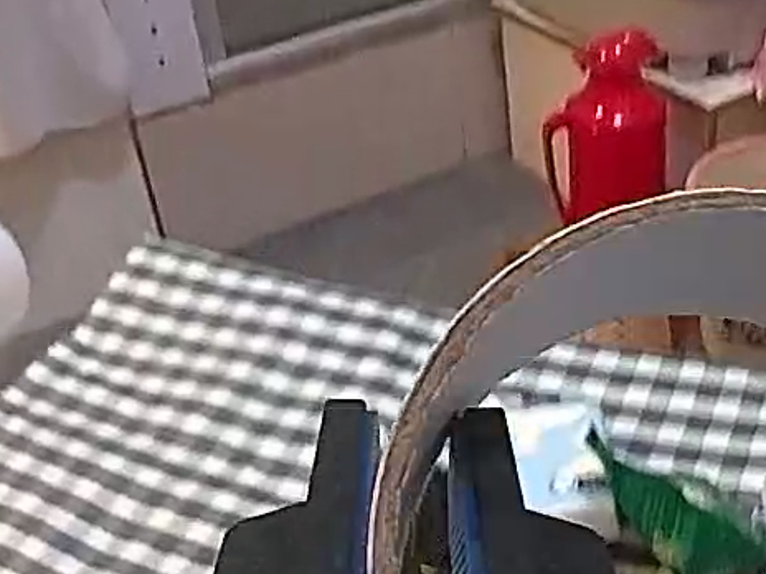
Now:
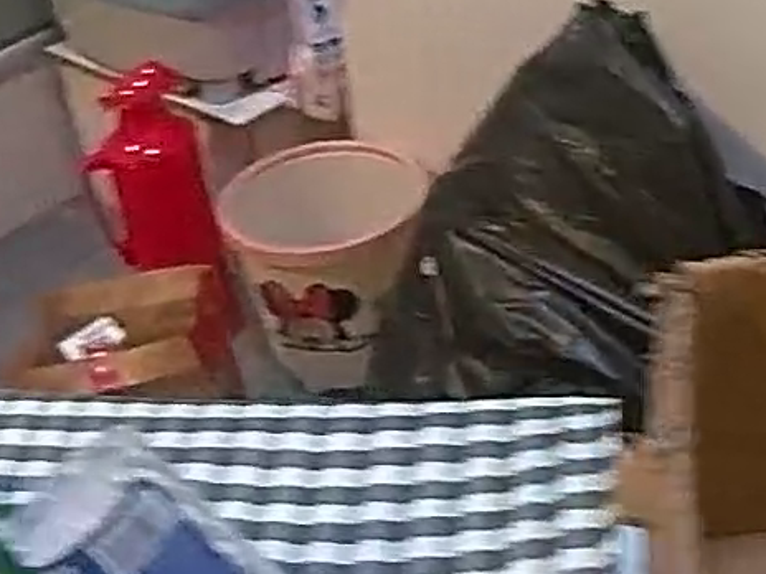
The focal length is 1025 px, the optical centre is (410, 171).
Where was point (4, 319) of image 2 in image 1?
[421, 264]
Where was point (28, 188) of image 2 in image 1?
[447, 137]
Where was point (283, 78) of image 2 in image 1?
[753, 66]
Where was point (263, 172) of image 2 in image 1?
[726, 158]
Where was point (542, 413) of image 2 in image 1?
out of view
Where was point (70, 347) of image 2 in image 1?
hidden
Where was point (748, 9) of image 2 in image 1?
out of view
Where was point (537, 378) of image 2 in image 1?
out of view
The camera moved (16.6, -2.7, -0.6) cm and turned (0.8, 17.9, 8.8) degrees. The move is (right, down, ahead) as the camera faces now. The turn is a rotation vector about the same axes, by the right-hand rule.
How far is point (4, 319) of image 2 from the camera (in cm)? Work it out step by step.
Same point in image 1: (421, 264)
Lens distortion: too large to triangulate
Depth by eye ≈ 138.7 cm
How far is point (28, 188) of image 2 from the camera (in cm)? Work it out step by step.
Same point in image 1: (447, 137)
Lens distortion: too large to triangulate
Depth by eye ≈ 157.9 cm
